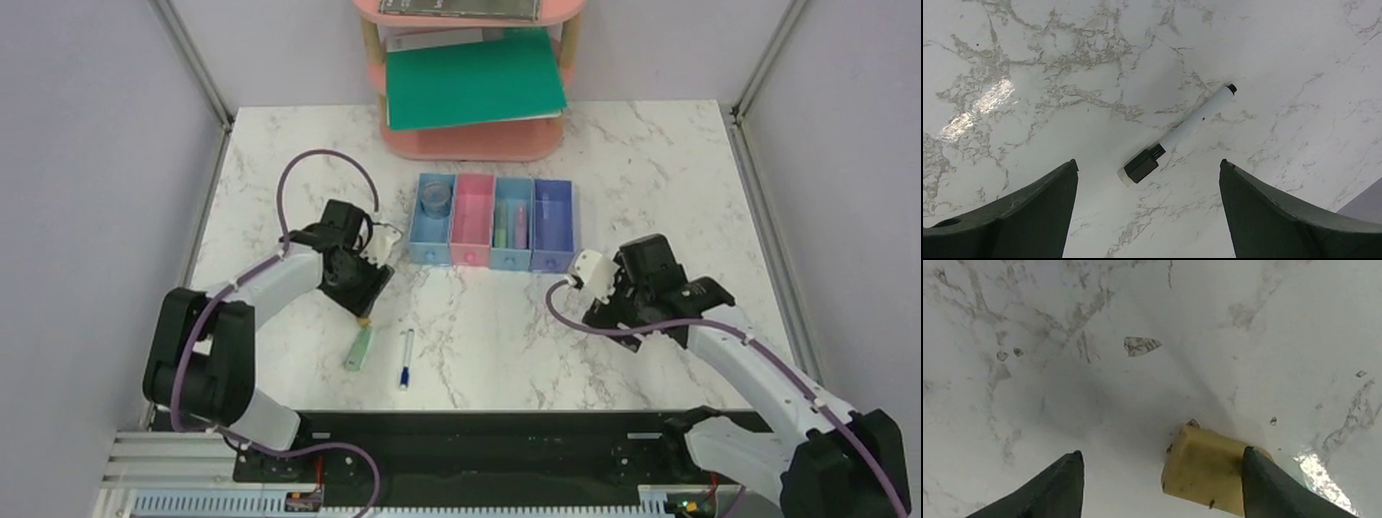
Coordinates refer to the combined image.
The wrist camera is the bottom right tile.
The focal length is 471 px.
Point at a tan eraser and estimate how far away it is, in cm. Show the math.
Location: (1202, 467)
Opposite edges: (1199, 503), (1220, 434)
Size in the image = sqrt((1220 - 1199)^2 + (503 - 434)^2) = 72 px
Real size: about 2.4 cm
Depth = focal length * real size / size in the image = 471 * 2.4 / 72 = 15.7 cm
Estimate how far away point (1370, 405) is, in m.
0.15
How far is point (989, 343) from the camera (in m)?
0.14
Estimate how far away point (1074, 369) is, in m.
0.15
